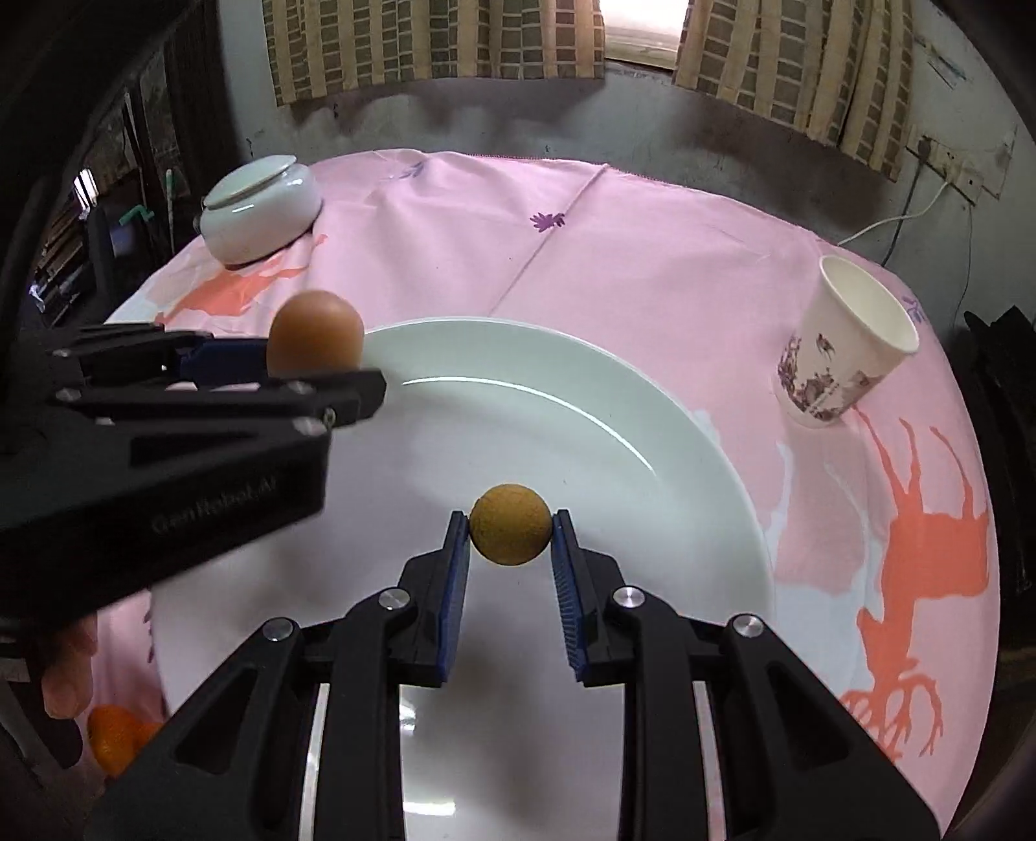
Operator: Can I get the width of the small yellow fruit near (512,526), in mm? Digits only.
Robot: 23
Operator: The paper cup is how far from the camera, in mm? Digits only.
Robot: 139
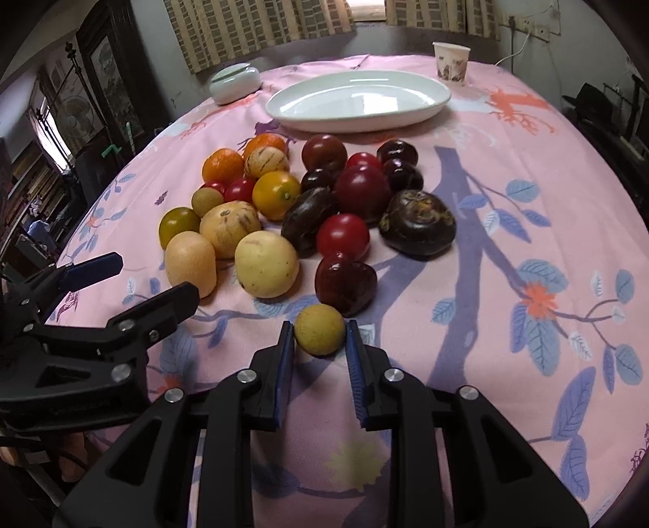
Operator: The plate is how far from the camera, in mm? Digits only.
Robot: 304
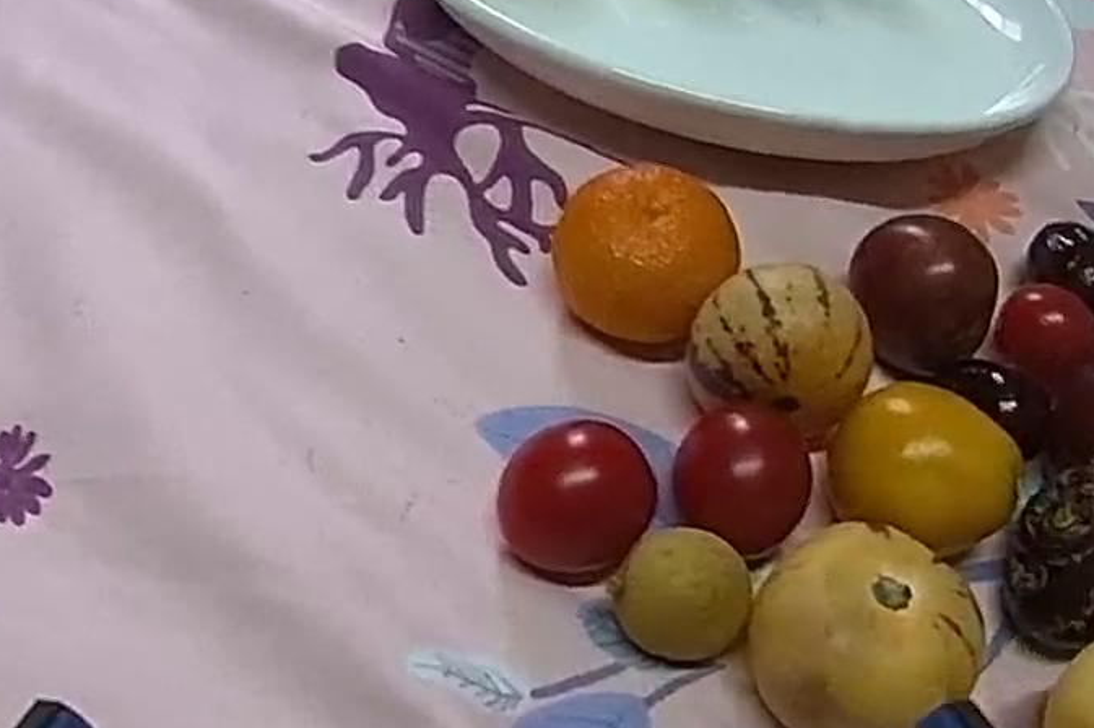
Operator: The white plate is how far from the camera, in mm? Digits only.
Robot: 334
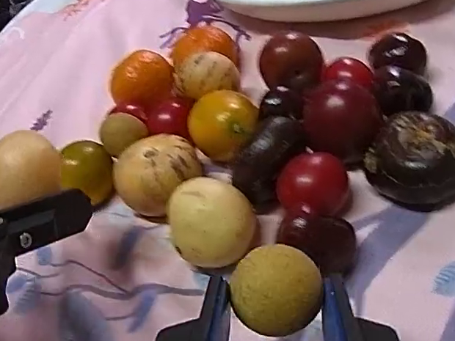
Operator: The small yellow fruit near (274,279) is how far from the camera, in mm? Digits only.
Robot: 108
